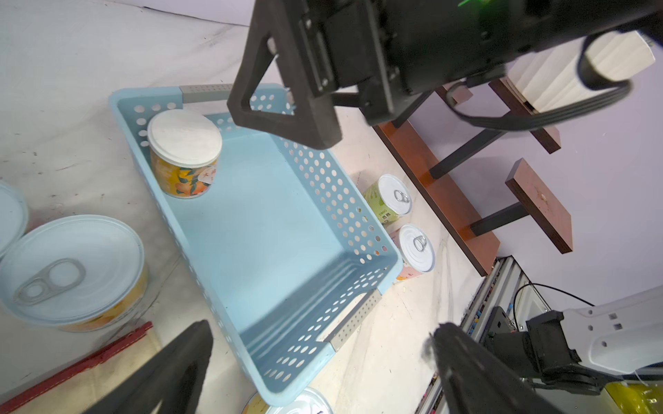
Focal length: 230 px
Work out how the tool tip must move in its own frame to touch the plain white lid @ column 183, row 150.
Left 14.0 cm, up 2.8 cm and forward 16.6 cm.

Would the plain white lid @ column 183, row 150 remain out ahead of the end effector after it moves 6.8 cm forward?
Yes.

